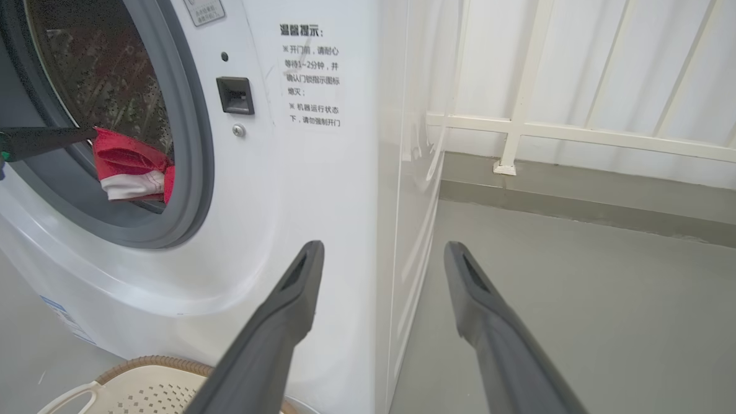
Operator: Next: the white railing at x=524, y=127 or the surface at x=57, y=123, which is closer to the camera?
Robot: surface at x=57, y=123
Operator: Depth-wise, which is further back, the surface at x=224, y=261 or the surface at x=353, y=243?
Robot: surface at x=224, y=261
Operator: How much distance separates the camera from the surface at x=341, y=377 in inches? Just the number.
Robot: 11
Operator: Depth to the surface at x=266, y=11, please. [inches] Just the number.
Robot: 5
Operator: What is the direct line distance between the white railing at x=524, y=127 and the surface at x=266, y=11 in inches? Just the number.
Robot: 36
Operator: Work out which of the surface at x=354, y=266 and the surface at x=74, y=346 is closer to the camera.
Robot: surface at x=354, y=266
Operator: The surface at x=74, y=346 and the surface at x=341, y=377: distance in inches? Just the number.
Robot: 23
Operator: How far apart, point to point, are the surface at x=354, y=266 and the surface at x=224, y=261 in inches? Just the number.
Robot: 6
